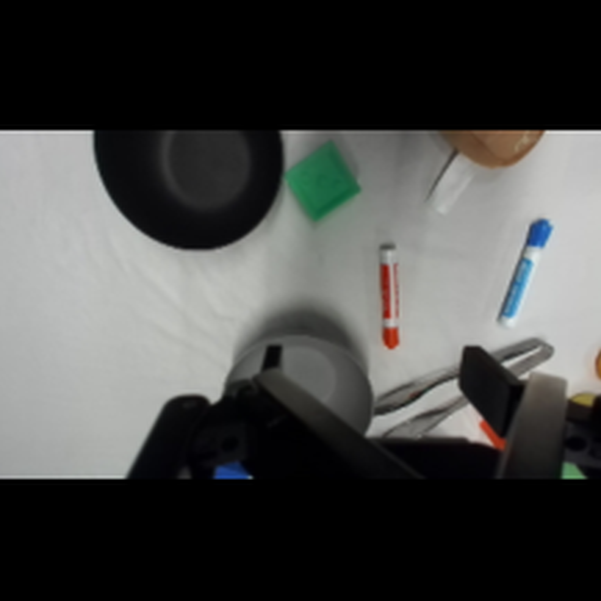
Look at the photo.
What's the range from the camera to point (488, 319)? Measure in m.
0.412 m
What's the range from the camera to the blue pen at pixel (524, 272)? Measure in m.
0.384 m
What's the range from the camera to the grey bowl at pixel (306, 358)? Measure in m.
0.436 m
What's the range from the camera to the black bowl at pixel (189, 181)? Measure in m.
0.380 m
What's the range from the camera to the green cube at pixel (322, 181)? Measure in m.
0.326 m
